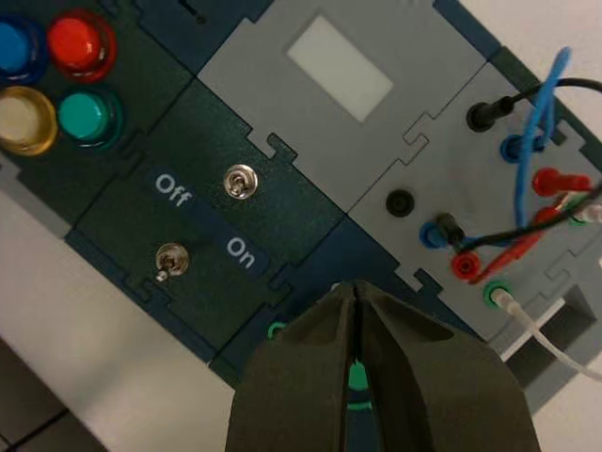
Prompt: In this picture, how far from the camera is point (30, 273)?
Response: 316mm.

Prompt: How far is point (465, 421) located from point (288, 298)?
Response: 146mm.

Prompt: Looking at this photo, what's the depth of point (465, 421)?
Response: 67mm.

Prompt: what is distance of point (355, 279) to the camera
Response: 204mm.

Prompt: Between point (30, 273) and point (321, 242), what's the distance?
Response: 243mm.

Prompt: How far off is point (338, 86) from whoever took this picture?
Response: 193mm.

